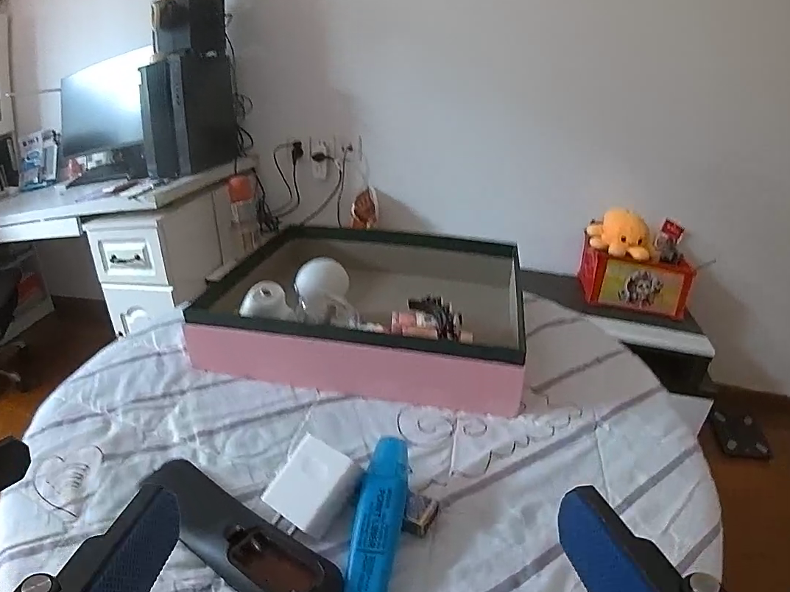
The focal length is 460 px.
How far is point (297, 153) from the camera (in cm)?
135.5
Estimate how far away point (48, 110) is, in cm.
147.6
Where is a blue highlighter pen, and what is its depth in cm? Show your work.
Pixel: (376, 526)
Edge pixels: (353, 518), (400, 528)
Apparent size = √((400 - 353)² + (528 - 518)²) = 48 px
Real size ≈ 2.5 cm
Distance = focal length · real size / apparent size = 460 · 2.5 / 48 = 24.0 cm
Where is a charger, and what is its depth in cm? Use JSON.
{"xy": [315, 482], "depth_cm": 24.3}
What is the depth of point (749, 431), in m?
1.20
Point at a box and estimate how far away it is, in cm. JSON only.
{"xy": [389, 266], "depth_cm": 52.8}
